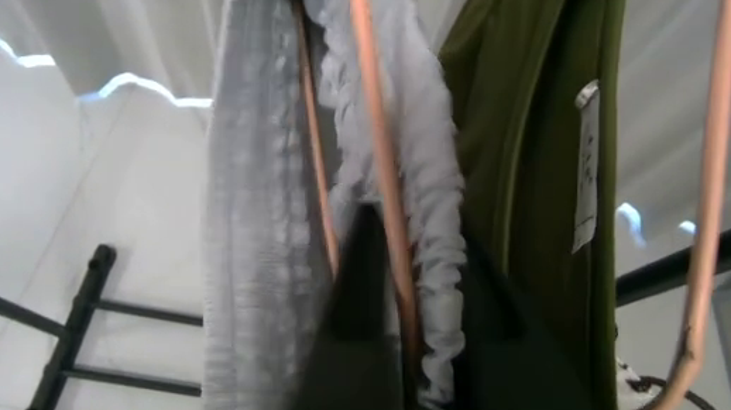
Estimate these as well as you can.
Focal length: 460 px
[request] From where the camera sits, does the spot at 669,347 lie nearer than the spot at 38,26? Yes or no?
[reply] no
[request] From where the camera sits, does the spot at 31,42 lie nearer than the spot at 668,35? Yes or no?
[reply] no
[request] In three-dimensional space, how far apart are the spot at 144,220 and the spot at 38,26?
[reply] 0.489 m
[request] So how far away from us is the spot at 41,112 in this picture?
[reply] 1.187 m
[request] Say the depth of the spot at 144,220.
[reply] 1.113 m
